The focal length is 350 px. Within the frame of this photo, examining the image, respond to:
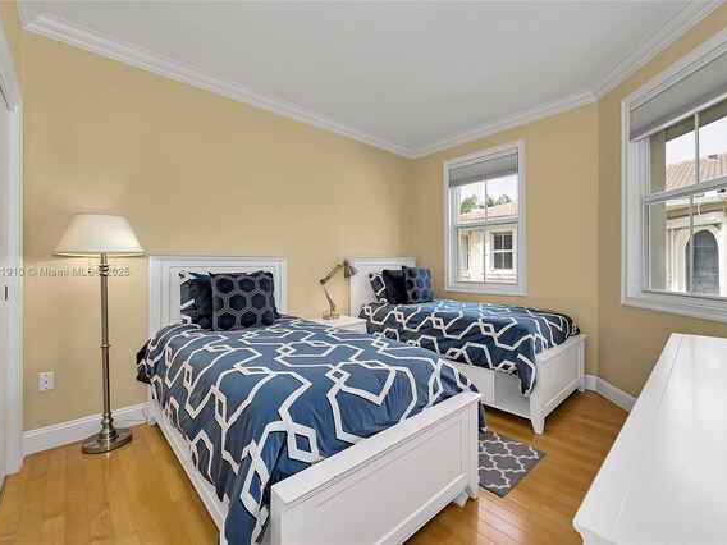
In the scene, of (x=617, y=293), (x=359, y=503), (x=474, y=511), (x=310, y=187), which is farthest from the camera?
(x=310, y=187)

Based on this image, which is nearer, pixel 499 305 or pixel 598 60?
pixel 598 60

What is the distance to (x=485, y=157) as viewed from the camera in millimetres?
3855

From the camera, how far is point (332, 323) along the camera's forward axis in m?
3.24

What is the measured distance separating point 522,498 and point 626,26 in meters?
2.93

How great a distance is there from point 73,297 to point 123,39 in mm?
1753

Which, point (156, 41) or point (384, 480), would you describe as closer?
point (384, 480)

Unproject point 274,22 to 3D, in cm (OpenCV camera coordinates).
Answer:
(-56, -159, 225)

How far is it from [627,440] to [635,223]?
2.74 meters

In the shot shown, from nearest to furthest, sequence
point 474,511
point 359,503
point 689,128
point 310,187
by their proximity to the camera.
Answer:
point 359,503, point 474,511, point 689,128, point 310,187

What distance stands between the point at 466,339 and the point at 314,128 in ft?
8.32

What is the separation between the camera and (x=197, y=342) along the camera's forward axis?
6.52 ft

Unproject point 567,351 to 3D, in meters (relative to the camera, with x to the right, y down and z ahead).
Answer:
(1.63, 0.63, 2.74)

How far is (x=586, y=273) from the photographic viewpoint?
308 centimetres

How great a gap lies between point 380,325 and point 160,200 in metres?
2.14

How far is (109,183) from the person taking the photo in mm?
2455

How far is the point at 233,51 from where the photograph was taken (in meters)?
2.56

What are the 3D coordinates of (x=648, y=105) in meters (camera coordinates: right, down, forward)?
(2.10, -1.23, 2.52)

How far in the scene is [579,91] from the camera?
9.94ft

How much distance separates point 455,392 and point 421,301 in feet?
6.30

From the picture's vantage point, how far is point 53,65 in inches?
89.8

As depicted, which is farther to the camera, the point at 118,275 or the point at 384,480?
the point at 118,275

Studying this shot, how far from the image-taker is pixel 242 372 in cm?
145
